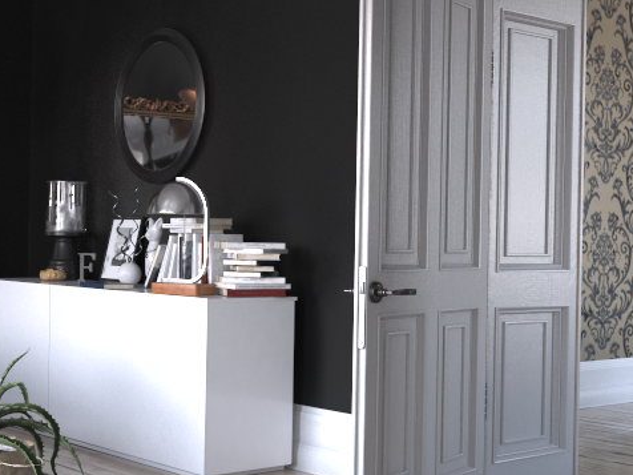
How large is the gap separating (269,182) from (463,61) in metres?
1.60

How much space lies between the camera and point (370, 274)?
14.1 feet

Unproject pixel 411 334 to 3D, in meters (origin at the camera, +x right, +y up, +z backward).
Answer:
(0.37, -0.38, -4.60)

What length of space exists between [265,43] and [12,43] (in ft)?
8.40

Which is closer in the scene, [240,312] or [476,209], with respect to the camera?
[476,209]

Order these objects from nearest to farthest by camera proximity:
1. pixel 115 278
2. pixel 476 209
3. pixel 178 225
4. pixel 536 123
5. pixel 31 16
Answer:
pixel 476 209
pixel 536 123
pixel 178 225
pixel 115 278
pixel 31 16

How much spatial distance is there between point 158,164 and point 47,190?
90cm

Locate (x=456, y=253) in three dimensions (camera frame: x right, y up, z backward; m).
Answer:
(0.58, -0.07, -4.94)

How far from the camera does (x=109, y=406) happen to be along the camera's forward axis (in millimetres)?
6165

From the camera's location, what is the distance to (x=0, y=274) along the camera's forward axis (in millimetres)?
8010

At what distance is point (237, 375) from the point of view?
5.69 m

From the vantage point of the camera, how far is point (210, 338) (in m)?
5.57

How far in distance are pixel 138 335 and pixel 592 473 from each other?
7.98 ft

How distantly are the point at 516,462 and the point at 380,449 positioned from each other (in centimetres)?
117

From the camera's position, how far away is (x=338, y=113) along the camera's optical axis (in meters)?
5.87

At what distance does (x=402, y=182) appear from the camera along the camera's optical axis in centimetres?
453

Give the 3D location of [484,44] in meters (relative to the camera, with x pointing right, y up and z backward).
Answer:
(0.71, 0.82, -5.08)

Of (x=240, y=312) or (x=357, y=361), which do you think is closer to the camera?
(x=357, y=361)

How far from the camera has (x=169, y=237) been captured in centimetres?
631

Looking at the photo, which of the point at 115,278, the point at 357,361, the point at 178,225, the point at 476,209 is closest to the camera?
the point at 357,361

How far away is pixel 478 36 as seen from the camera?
16.6 ft

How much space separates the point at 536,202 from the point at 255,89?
1.70 m

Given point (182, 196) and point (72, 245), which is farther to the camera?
point (72, 245)
